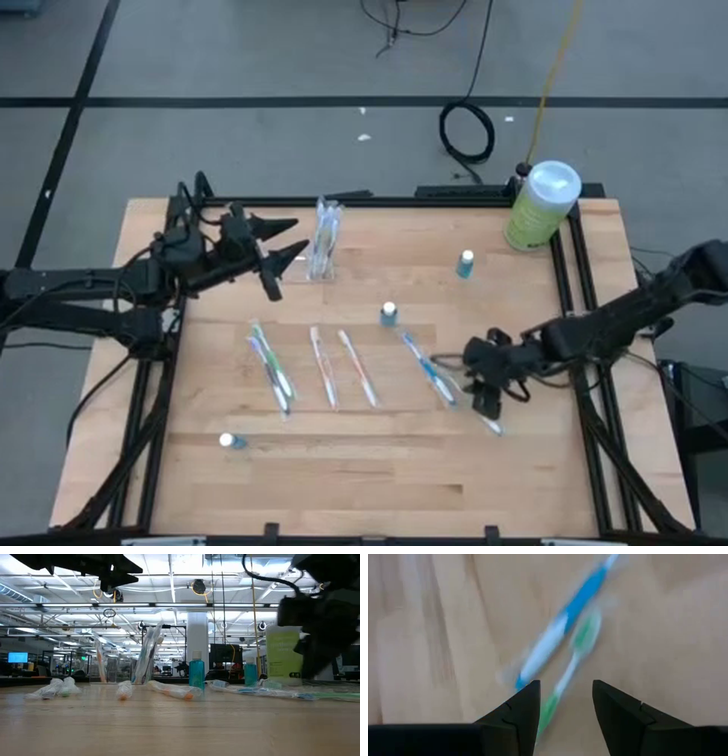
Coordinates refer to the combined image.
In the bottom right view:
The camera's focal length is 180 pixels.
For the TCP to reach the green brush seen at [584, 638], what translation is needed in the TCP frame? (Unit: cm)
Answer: Right 1.7 centimeters, up 1.8 centimeters and forward 4.4 centimeters.
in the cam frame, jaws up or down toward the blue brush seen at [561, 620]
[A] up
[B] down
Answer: A
